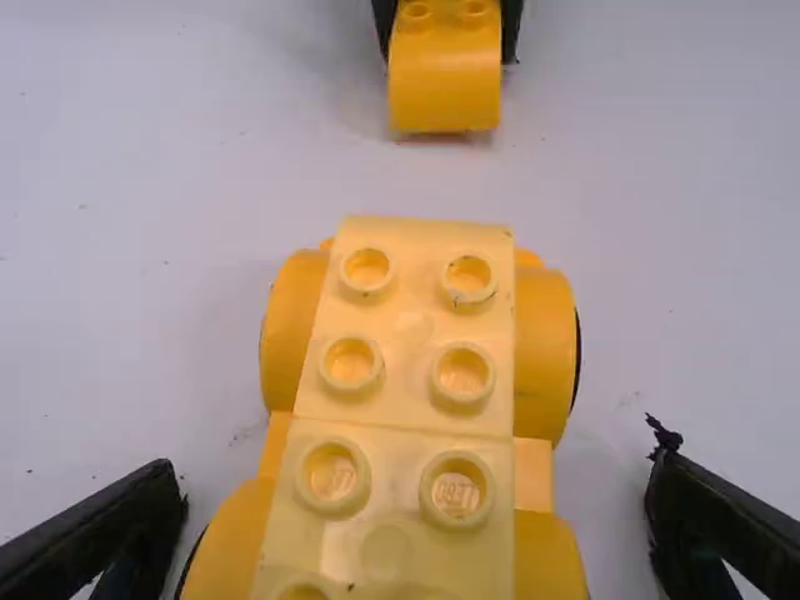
Input: What planar move lines the claw up with the yellow brick seen at (413, 340), no forward motion?
Output: Left by 0.0cm, up by 3.6cm.
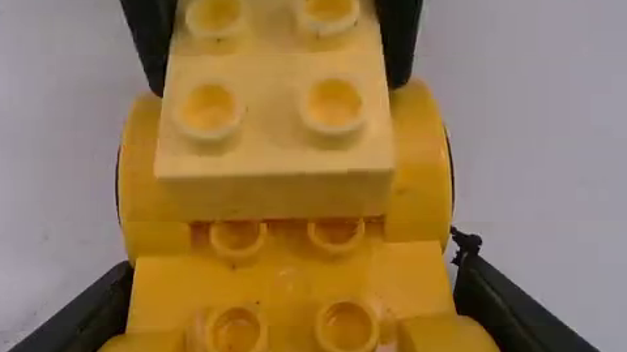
Input: What planar move lines the claw up with the pale yellow block seen at (254, 164), no forward motion?
Output: Left by 0.6cm, up by 3.6cm.
